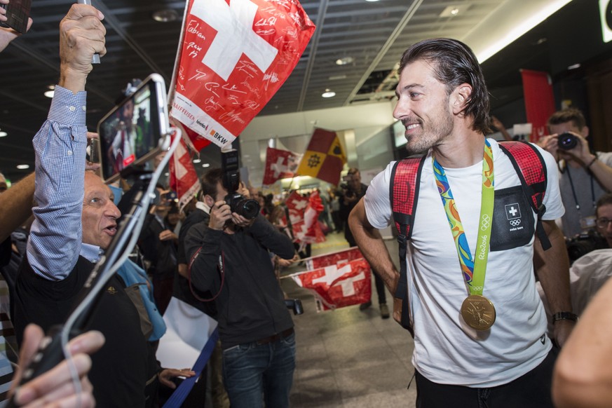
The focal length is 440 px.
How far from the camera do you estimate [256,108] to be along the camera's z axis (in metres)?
1.95

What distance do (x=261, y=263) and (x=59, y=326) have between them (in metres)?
1.92

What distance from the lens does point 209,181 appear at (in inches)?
107

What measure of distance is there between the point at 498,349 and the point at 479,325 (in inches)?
5.1

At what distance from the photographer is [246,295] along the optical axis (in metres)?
2.38

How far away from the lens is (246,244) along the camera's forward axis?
8.27 ft

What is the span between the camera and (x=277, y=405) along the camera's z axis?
247cm

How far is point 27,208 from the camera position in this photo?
4.46 ft

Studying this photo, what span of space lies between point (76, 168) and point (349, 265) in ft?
9.37

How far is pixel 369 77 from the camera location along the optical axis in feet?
32.3

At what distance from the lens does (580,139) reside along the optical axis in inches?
124

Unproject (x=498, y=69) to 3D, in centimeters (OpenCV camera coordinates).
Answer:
(299, -209, 690)

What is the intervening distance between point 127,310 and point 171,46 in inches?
228

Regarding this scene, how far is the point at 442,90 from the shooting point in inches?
65.1

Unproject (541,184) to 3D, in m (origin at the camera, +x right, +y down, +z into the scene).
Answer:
(0.83, -0.07, 1.57)

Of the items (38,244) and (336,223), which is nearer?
(38,244)

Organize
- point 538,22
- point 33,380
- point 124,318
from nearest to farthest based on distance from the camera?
point 33,380, point 124,318, point 538,22

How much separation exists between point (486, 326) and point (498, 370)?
19 centimetres

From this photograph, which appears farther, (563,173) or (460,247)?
(563,173)

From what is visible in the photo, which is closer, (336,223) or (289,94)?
(289,94)

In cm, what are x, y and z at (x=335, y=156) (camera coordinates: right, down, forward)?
(50, -80, 755)

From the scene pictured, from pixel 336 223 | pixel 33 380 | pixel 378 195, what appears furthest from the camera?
pixel 336 223

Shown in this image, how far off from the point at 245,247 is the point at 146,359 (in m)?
0.99
